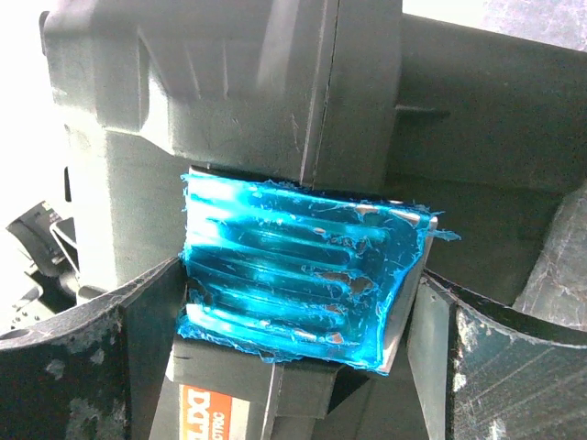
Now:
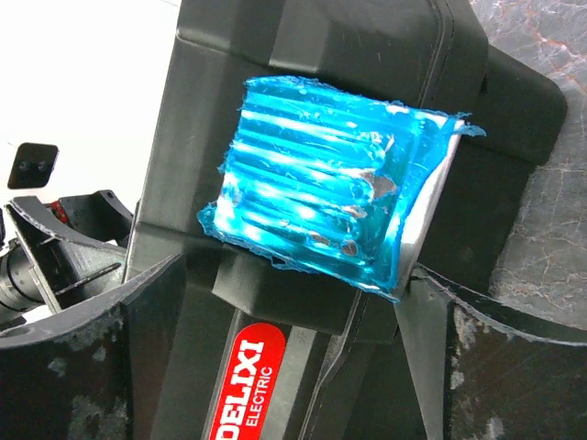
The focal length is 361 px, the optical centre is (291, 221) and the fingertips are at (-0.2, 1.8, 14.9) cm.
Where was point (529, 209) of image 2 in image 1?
[568, 245]
